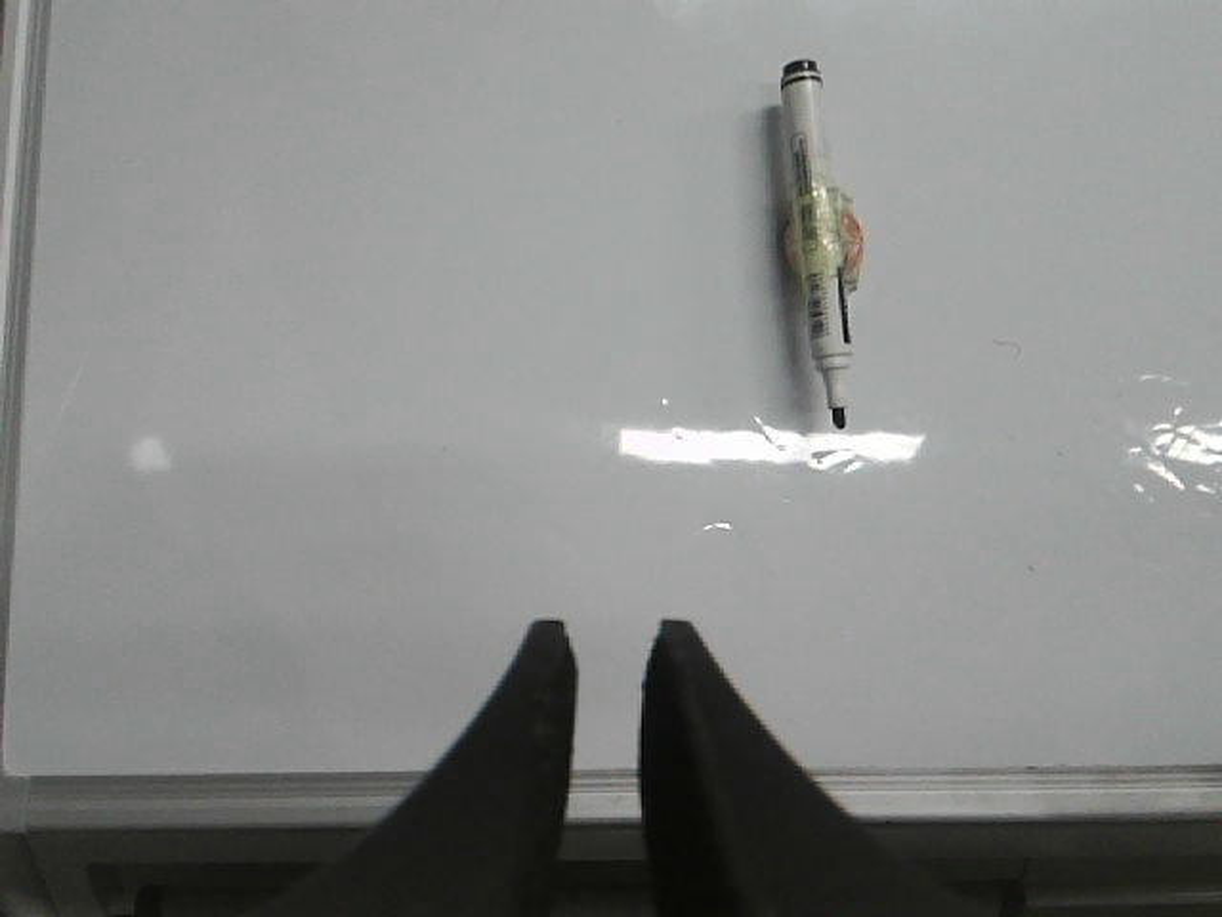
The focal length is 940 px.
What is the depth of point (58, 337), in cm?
35.0
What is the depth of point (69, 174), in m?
0.355
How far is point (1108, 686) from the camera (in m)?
0.360
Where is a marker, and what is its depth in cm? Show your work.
Position in the image: (816, 199)
Edges: (802, 59), (839, 428)
Span in the image = sqrt((839 - 802)^2 + (428 - 59)^2) = 371 px
Physical span: about 13.4 cm
Distance = focal length * physical span / span in the image = 940 * 13.4 / 371 = 34.0 cm
